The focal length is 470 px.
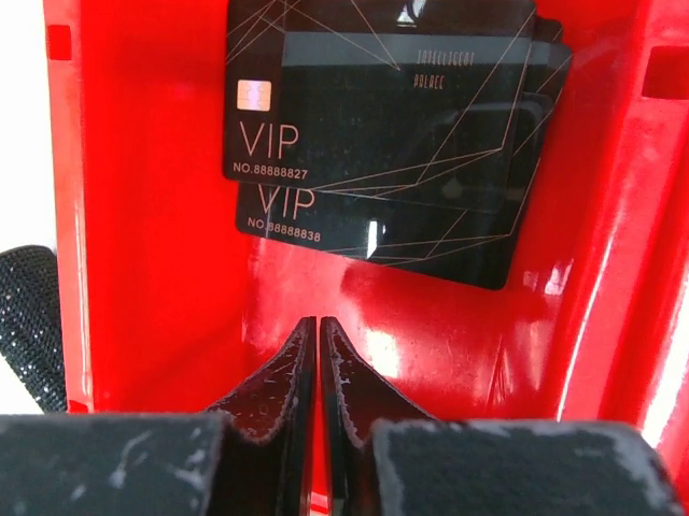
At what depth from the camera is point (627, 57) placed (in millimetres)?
73

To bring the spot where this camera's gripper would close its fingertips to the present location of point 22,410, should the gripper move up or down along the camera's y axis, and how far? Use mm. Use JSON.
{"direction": "down", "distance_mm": 61}

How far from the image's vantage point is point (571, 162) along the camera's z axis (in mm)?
114

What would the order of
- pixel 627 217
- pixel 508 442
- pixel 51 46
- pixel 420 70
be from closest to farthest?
pixel 508 442, pixel 627 217, pixel 51 46, pixel 420 70

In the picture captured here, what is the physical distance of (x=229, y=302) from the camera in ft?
0.558

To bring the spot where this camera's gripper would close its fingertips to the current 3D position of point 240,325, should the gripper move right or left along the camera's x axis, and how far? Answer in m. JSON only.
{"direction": "left", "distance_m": 0.032}

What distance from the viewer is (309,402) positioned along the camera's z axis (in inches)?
3.22

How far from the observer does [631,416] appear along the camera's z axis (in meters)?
0.080

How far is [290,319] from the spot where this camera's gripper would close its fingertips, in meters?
0.033

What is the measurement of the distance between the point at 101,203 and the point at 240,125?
52 mm

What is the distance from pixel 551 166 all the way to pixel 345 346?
0.231ft

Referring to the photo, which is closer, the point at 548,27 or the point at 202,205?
the point at 548,27

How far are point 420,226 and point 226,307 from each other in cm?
7.8

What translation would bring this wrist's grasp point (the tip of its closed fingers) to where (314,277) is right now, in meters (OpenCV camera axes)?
(-0.003, -0.014, 0.024)

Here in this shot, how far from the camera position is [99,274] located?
110 mm

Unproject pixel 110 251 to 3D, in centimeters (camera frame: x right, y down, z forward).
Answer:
(-5.7, -0.2, 11.2)

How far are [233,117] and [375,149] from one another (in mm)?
46

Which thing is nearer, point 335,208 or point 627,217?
point 627,217

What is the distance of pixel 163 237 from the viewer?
130 mm

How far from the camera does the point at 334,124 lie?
5.33 inches

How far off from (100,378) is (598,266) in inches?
4.52

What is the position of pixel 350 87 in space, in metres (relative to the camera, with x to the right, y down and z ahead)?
(0.002, -0.048, 0.132)

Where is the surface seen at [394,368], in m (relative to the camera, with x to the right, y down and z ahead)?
(0.018, 0.040, 0.170)

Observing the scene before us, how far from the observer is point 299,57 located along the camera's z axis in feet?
0.438

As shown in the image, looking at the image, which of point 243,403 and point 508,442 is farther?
point 243,403

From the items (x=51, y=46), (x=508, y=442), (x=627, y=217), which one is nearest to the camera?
(x=508, y=442)

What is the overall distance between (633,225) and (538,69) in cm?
6.0
